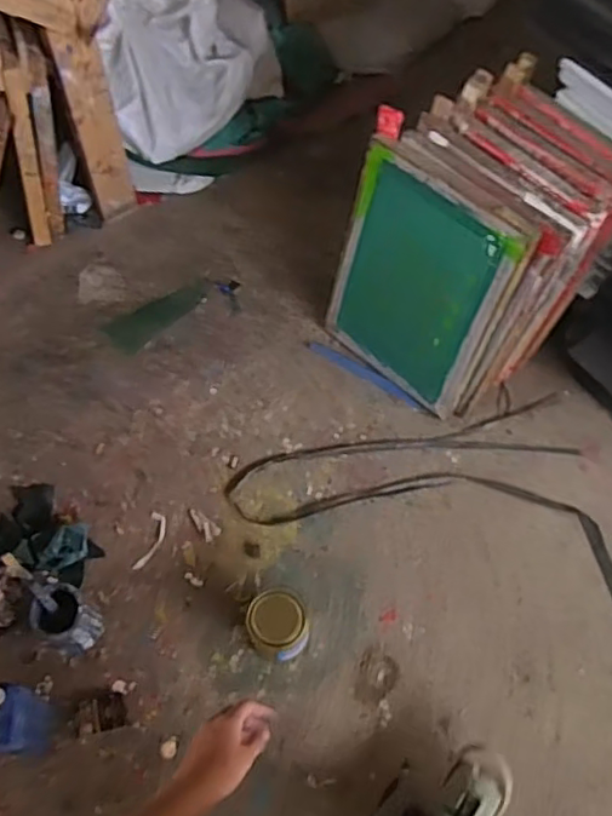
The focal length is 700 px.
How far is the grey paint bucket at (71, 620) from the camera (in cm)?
128.2
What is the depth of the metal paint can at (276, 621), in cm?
126.6
